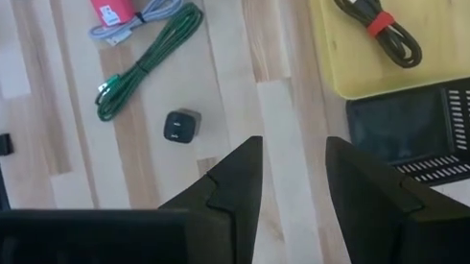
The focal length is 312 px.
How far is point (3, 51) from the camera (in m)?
0.362
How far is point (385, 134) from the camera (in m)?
0.385
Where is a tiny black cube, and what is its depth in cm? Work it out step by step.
Pixel: (181, 126)
Opposite edges: (179, 142), (185, 108)
Apparent size = √((185 − 179)² + (142 − 108)²) = 35 px
Actual size ≈ 3.7 cm
Depth = focal length × actual size / apparent size = 312 × 3.7 / 35 = 33.0 cm
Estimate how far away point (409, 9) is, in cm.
38.1
